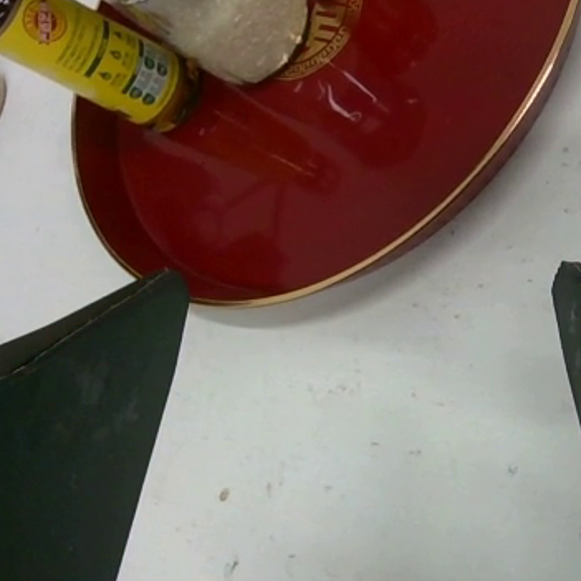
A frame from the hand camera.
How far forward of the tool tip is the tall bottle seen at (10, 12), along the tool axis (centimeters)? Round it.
About 15 centimeters, forward only.
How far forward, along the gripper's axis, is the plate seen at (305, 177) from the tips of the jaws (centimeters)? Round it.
That'd be 12 centimeters.
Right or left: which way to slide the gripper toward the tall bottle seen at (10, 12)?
Left!
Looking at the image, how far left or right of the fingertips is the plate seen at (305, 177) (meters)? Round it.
Best guess: 0.03 meters left.
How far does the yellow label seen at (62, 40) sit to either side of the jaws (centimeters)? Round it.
It comes to 14 centimeters left.
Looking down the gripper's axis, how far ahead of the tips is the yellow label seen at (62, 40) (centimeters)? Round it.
Something like 16 centimeters.
